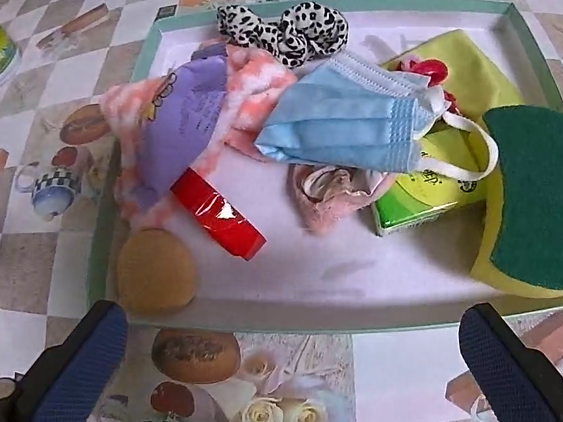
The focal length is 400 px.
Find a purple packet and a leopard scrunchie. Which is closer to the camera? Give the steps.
Purple packet: at (185, 125), depth ≈ 18.5 cm
Leopard scrunchie: at (283, 31), depth ≈ 24.3 cm
Compare the depths: 18.5 < 24.3
Closer to the camera: purple packet
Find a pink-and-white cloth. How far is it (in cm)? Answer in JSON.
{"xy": [257, 83], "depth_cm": 21.5}
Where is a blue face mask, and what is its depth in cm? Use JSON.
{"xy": [348, 119], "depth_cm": 17.9}
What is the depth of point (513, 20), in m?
0.261
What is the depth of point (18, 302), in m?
0.231
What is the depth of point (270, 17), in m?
0.291
